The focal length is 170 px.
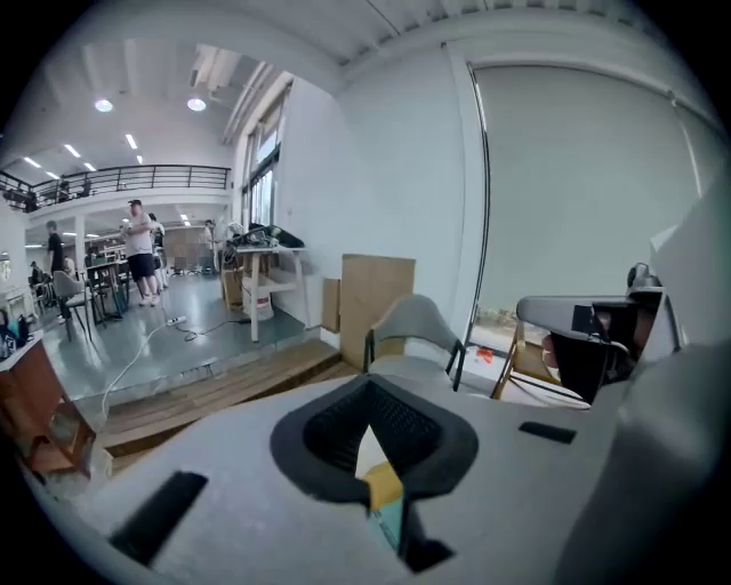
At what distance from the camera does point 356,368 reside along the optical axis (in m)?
1.397

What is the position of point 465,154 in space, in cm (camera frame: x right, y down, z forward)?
(56.4, -76.1, 72.7)

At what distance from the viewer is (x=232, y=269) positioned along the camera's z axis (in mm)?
1878

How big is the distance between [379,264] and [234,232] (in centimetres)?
469.8

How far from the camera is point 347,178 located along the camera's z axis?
1299 mm

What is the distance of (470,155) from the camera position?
71.5cm

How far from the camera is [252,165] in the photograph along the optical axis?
3701mm

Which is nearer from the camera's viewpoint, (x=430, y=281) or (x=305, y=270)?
(x=430, y=281)

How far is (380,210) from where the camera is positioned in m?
1.163

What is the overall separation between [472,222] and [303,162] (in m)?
1.908

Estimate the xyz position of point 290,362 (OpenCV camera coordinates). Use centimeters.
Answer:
(-58.0, 56.7, 124.3)

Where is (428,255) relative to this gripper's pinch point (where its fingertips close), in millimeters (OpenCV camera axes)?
(389, -273, 897)

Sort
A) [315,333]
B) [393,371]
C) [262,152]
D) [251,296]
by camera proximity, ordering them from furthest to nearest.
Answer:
[262,152], [315,333], [251,296], [393,371]

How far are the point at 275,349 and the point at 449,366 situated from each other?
52.48 inches

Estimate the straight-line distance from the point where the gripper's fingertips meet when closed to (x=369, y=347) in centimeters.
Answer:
88.0

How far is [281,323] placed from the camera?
67.38 inches

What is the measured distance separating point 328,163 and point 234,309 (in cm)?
208.8

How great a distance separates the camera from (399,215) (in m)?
1.085

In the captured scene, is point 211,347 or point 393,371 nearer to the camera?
point 393,371

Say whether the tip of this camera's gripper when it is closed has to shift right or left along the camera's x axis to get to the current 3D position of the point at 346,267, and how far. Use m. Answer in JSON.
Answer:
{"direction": "left", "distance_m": 0.152}

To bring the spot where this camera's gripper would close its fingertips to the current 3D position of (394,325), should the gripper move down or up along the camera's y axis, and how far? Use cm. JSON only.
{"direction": "down", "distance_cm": 16.2}

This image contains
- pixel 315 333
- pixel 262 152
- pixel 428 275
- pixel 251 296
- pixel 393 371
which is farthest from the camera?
pixel 262 152

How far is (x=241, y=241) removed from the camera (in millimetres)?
1359

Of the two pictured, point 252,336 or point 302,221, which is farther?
point 302,221

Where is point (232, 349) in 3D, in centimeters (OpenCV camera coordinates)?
(-108.0, 47.6, 117.3)

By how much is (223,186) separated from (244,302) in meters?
5.552

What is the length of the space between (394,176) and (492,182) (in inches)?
25.49
